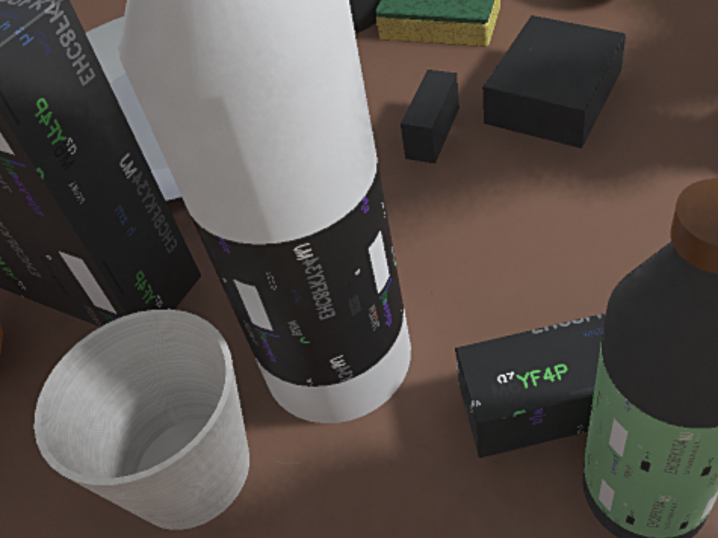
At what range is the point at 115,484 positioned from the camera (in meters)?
0.34

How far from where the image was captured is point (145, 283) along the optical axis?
0.48 metres

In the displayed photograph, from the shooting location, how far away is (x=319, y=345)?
38.2 centimetres

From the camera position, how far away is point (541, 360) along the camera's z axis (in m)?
0.40

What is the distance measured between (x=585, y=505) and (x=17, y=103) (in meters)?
0.33

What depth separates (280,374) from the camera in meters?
0.41

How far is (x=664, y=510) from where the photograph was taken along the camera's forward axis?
33.6 cm

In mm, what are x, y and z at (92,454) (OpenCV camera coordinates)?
(-130, 90, 403)

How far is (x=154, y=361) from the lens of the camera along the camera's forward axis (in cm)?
42.1

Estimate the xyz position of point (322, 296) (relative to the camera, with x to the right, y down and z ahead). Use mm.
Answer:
(-16, 12, 355)

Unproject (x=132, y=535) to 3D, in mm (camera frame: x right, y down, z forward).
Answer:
(-115, 136, 421)

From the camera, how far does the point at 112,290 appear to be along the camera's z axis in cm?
45.3

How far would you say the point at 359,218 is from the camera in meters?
0.34
